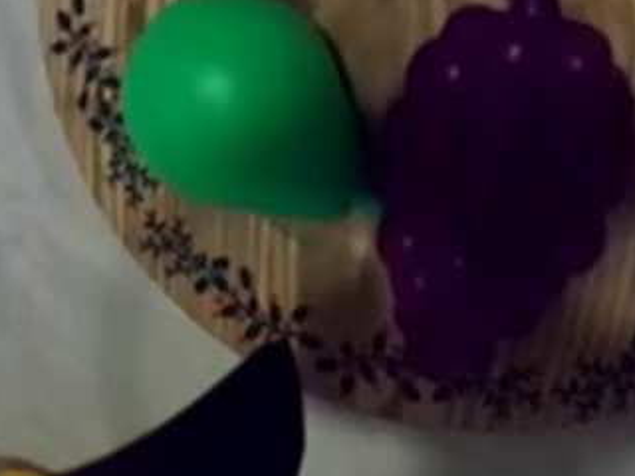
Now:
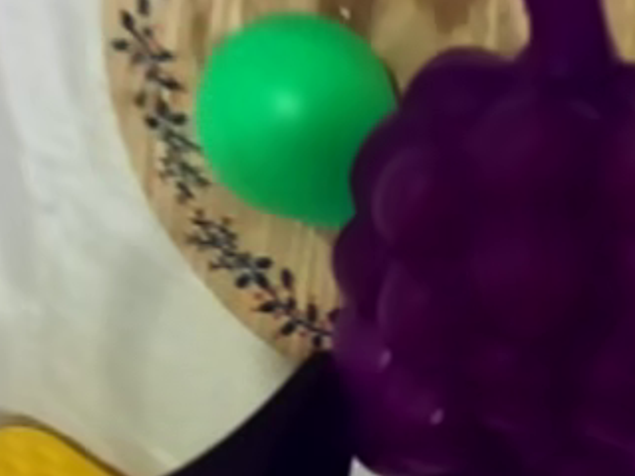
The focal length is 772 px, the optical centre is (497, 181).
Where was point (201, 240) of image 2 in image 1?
[155, 245]
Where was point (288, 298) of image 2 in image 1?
[249, 299]
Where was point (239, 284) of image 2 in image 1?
[198, 289]
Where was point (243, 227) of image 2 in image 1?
[196, 227]
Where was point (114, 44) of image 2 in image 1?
[52, 48]
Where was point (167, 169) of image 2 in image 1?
[115, 173]
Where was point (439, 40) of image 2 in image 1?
[382, 4]
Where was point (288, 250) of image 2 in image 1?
[245, 248]
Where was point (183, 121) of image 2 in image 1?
[121, 118]
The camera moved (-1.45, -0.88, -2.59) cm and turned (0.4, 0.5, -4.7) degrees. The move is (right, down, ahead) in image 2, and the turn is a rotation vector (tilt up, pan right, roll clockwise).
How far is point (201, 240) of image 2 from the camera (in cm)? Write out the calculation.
In image 1: (155, 245)
Lens distortion: too large to triangulate
Estimated depth ≈ 30.7 cm
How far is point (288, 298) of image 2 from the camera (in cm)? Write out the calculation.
In image 1: (249, 299)
Lens distortion: too large to triangulate
Estimated depth ≈ 30.3 cm
